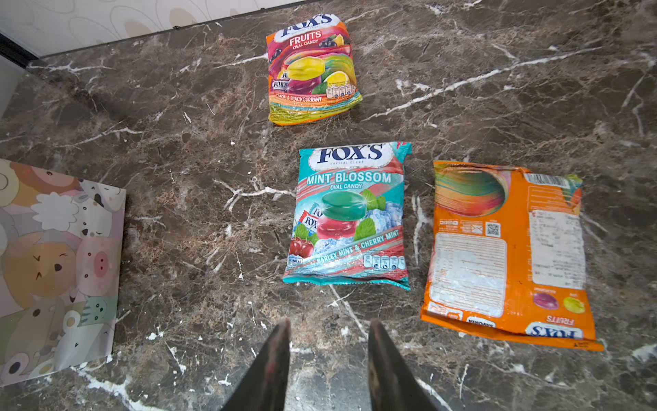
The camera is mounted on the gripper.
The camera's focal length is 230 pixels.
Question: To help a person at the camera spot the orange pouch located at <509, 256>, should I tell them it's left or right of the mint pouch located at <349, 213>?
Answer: right

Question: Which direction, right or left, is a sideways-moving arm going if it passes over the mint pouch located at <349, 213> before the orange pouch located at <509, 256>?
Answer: right

